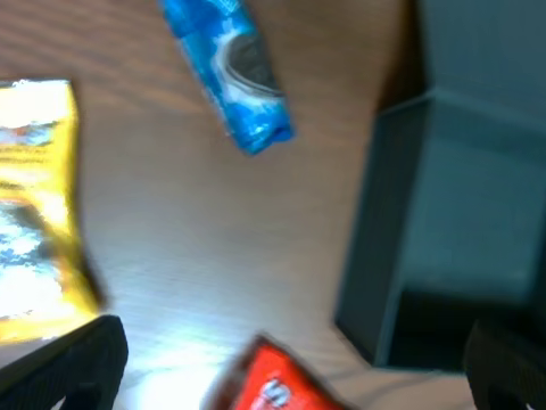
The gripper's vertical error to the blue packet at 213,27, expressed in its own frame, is 71 millimetres up.
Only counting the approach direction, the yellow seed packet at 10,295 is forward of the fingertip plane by 108 millimetres.
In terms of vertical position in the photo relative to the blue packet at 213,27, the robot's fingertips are further down.
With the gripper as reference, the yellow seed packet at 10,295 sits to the left.
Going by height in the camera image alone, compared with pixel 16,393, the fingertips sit higher.
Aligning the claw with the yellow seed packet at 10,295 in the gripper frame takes 174 millimetres left and 78 millimetres down.
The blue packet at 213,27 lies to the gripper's left.
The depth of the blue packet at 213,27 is 237 millimetres.
